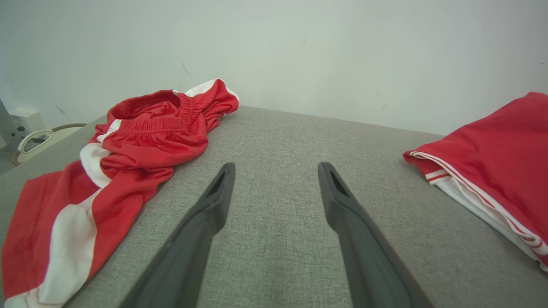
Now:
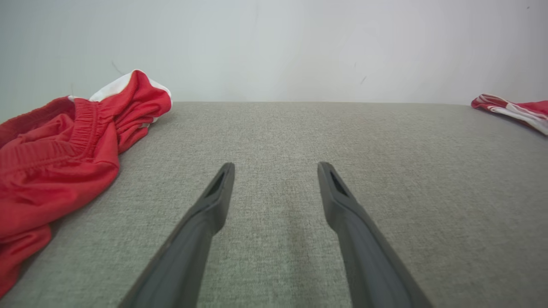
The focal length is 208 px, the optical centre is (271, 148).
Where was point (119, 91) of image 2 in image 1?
[204, 92]
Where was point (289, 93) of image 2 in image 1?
[319, 109]
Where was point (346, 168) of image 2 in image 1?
[357, 167]
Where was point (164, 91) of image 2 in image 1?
[234, 96]
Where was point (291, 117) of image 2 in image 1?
[321, 128]
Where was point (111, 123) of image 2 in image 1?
[201, 113]
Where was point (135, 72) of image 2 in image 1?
[217, 80]
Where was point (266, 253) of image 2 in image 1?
[301, 202]
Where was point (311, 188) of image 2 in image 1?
hidden
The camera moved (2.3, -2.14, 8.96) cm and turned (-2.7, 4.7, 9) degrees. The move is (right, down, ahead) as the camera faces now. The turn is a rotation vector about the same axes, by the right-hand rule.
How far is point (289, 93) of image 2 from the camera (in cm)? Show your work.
In image 1: (319, 109)
Lens distortion: small
Without the rotation = (319, 109) rotated by (2.7, -4.7, -9) degrees = (294, 94)
Shift in x = 294 - 289 = 5 px, too small to triangulate
Depth ~ 49.7 cm
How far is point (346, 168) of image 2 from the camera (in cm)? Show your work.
In image 1: (357, 167)
Lens distortion: small
Without the rotation = (357, 167) rotated by (2.7, -4.7, -9) degrees = (339, 145)
Shift in y = 145 - 168 = -23 px
Pixels from centre = 145 - 148 = -3 px
Depth = (focal length * move down - pixels from centre * move ahead) / shift = (208 * (-2.14) - (-3) * 8.96) / (-23) = (-445.12 - (-26.88)) / (-23) = -418.24 / (-23) = 18.2 cm
